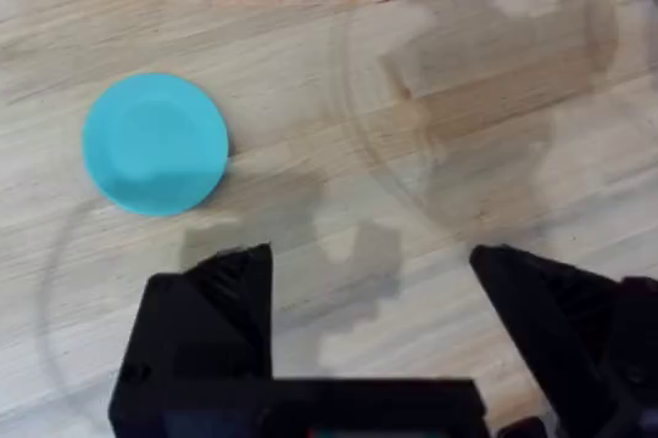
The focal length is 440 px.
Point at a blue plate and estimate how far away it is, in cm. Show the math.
Position in the image: (155, 129)
Edges: (83, 144), (227, 144)
Size in the image = 227 − 83 = 144 px
True size ≈ 11.4 cm
Distance = focal length × true size / size in the image = 440 × 11.4 / 144 = 34.8 cm
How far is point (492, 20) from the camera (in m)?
0.411
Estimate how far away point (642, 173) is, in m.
0.436
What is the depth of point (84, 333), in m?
0.361
